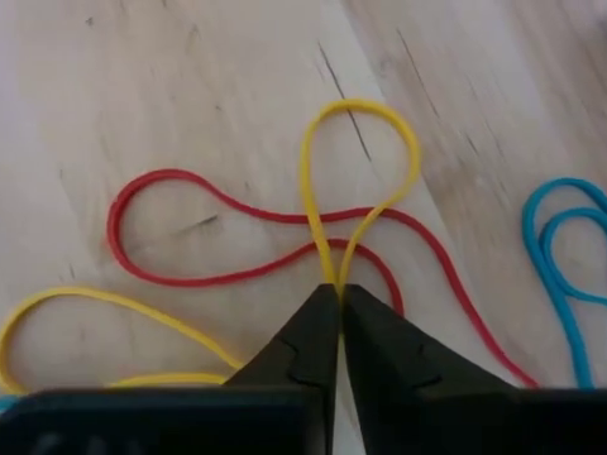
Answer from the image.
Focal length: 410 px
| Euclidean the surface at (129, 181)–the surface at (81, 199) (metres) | 0.01 |
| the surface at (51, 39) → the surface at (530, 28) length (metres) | 0.11 |
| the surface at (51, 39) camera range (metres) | 0.09 |
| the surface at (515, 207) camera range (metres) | 0.10 |
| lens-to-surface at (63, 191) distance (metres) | 0.09 |
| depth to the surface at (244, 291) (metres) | 0.09 |
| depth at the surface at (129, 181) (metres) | 0.09 |
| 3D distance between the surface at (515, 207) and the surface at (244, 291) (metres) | 0.07 |
